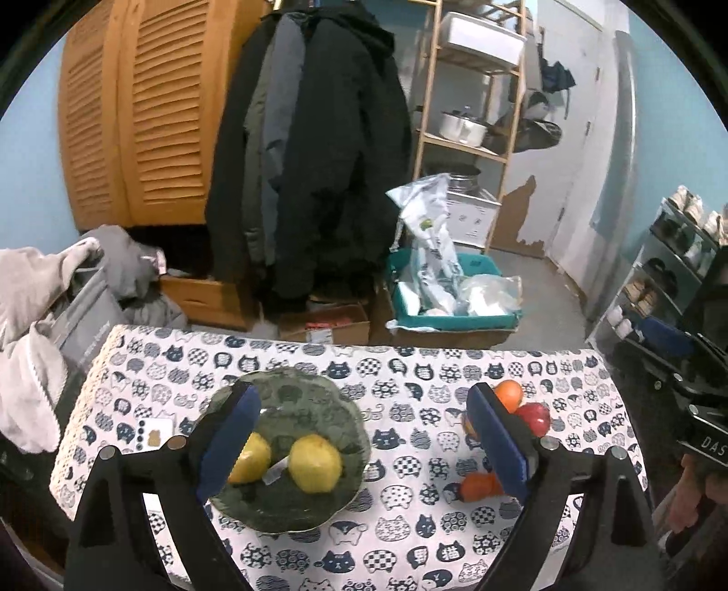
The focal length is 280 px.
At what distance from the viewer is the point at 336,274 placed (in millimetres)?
766

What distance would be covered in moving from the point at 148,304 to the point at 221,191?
0.48 meters

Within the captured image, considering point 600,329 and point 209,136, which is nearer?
point 209,136

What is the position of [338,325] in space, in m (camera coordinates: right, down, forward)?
(-0.076, 0.060, 0.904)

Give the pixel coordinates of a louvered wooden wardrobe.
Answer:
[137,114]

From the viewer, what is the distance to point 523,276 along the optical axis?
1.55m

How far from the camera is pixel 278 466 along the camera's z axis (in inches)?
13.13

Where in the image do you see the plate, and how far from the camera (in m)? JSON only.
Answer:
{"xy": [319, 387], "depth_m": 0.429}

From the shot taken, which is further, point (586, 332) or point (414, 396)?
point (586, 332)

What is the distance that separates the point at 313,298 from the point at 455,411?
0.66m

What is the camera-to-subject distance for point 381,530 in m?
0.26

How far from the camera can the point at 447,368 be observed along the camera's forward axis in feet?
1.58

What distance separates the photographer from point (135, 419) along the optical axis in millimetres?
324

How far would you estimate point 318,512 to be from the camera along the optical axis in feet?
0.95

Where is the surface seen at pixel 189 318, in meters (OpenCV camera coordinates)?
(-0.646, 0.044, 0.900)

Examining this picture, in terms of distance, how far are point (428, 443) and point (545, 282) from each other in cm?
164.0

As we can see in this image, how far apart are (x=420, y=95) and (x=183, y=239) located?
1030 millimetres

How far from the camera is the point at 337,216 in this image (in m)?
0.67

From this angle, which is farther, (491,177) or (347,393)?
(491,177)
